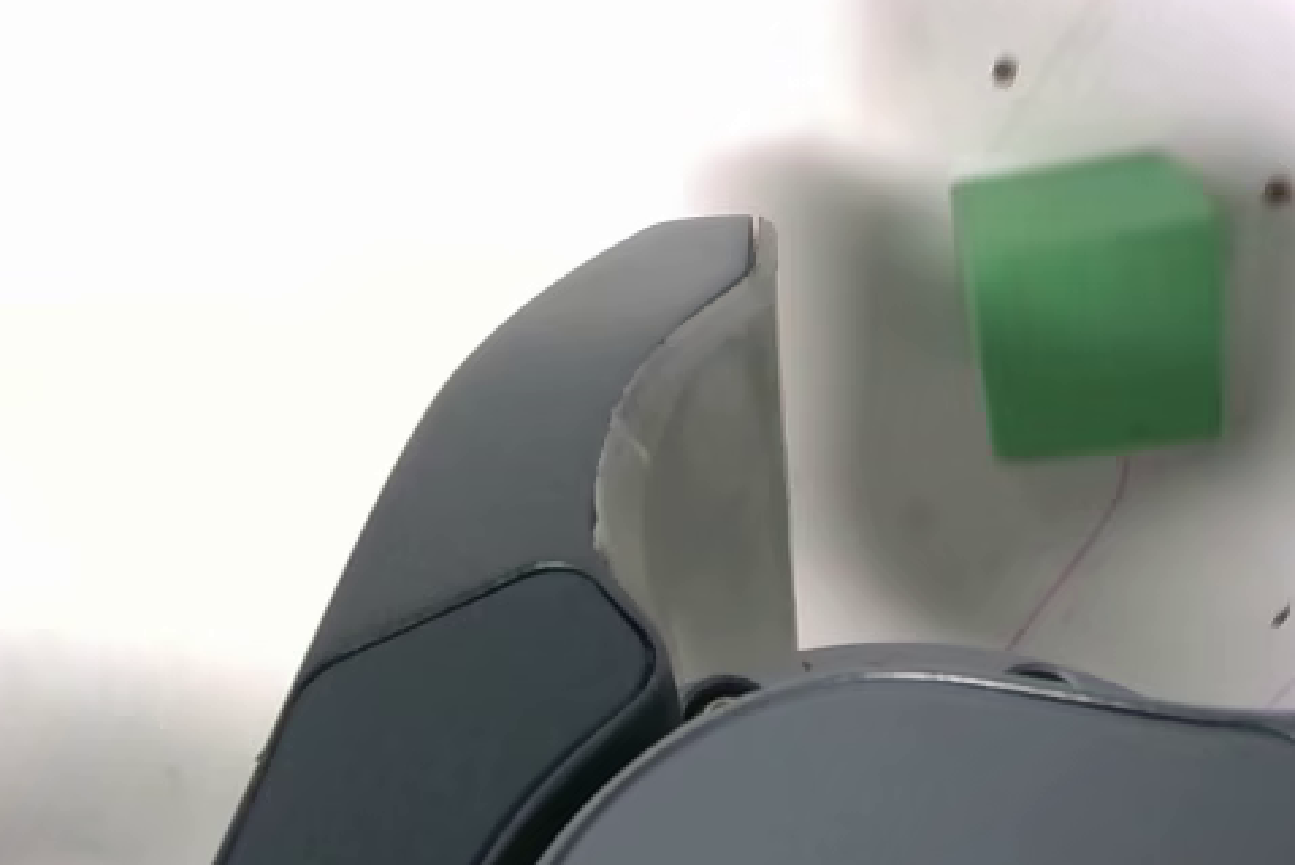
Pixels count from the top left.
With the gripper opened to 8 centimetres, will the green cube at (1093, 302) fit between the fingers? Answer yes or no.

Yes

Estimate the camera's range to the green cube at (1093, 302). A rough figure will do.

The green cube at (1093, 302) sits about 18 centimetres away.

